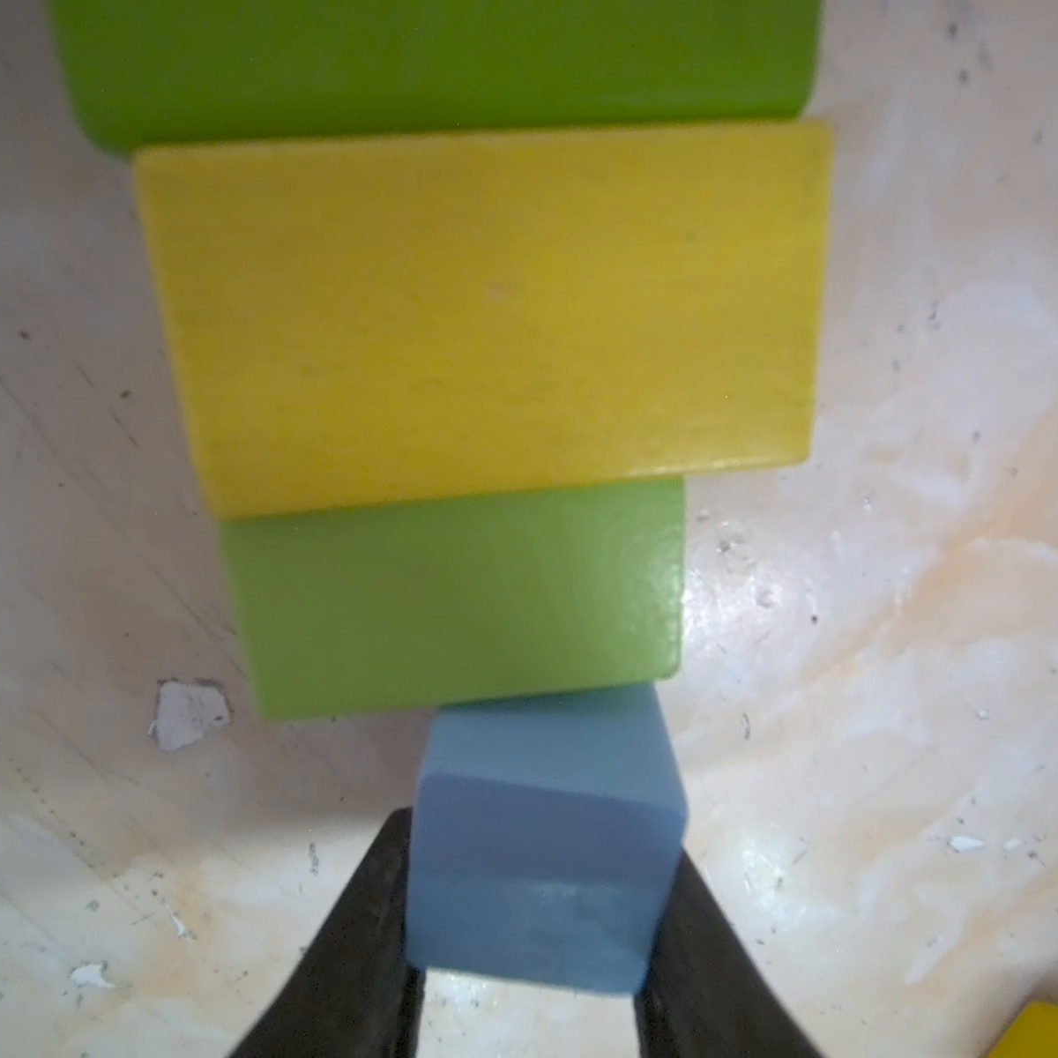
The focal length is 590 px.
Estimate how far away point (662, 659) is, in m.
0.07
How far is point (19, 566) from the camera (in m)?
0.08
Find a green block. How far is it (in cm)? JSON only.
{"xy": [518, 592], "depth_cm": 6.5}
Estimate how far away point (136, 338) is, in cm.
7.6
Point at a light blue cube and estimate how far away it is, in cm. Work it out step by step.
Pixel: (547, 831)
Edge pixels: (415, 809), (682, 846)
Apparent size = sqrt((682 - 415)^2 + (846 - 809)^2) = 270 px
Physical size: about 3.1 cm
Depth = focal length * physical size / apparent size = 590 * 3.1 / 270 = 6.8 cm
